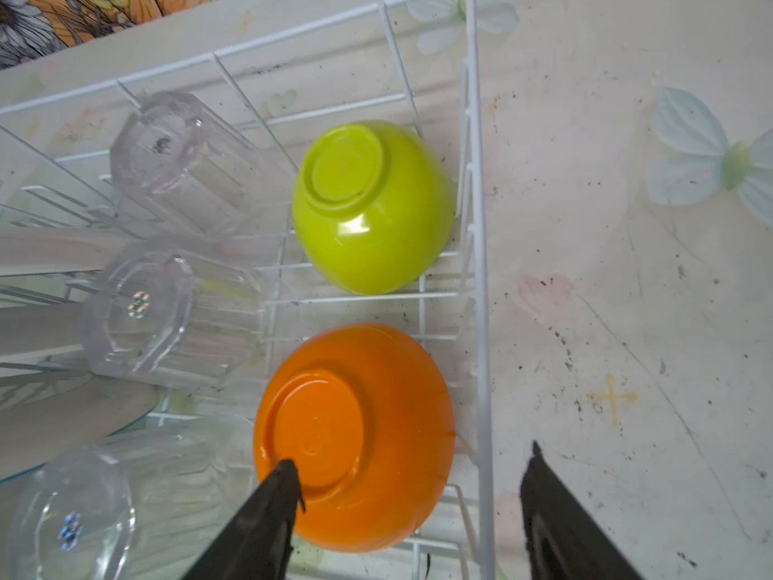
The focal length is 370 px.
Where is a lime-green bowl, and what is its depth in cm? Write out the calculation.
Location: (372, 191)
Opposite edges: (326, 132), (416, 277)
Size in pixels = √((416 − 326)² + (277 − 132)²) = 171 px
Physical size ≈ 9.9 cm
Distance = focal length × physical size ÷ size in pixels = 370 × 9.9 ÷ 171 = 21.4 cm
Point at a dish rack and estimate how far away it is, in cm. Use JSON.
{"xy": [46, 180], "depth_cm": 44.7}
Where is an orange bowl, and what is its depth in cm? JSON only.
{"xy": [354, 414], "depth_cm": 17.3}
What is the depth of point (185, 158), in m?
0.21
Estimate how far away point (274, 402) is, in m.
0.19
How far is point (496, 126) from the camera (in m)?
0.29
